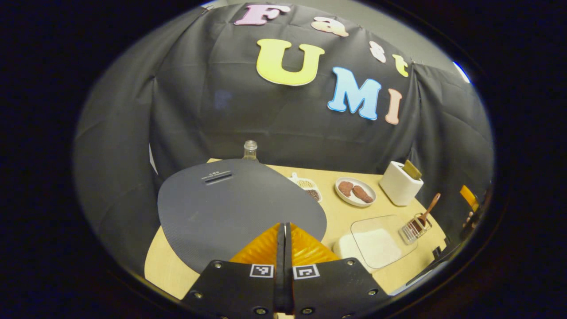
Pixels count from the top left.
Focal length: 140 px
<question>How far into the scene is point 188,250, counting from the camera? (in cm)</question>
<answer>about 10.8 centimetres</answer>
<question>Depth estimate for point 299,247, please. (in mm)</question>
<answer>about 98 millimetres</answer>
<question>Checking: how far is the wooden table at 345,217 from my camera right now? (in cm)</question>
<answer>about 45.3 centimetres</answer>
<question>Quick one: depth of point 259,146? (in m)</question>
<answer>about 0.740 metres</answer>
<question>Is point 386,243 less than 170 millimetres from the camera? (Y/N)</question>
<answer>N</answer>
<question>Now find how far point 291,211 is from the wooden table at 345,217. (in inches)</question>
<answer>about 14.4 inches</answer>
